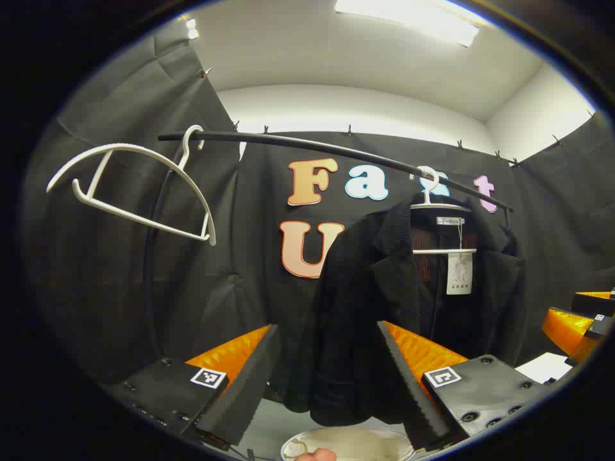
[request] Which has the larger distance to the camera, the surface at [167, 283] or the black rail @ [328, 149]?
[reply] The surface at [167, 283].
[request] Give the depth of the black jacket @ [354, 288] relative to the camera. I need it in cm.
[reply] 35.4 centimetres.
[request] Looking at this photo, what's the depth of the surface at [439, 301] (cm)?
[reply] 30.0 centimetres.
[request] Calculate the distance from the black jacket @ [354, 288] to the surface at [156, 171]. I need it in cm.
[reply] 73.7 centimetres.
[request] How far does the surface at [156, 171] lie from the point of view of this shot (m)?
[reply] 0.547 metres.
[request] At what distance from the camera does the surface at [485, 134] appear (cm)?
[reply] 145.5 centimetres.
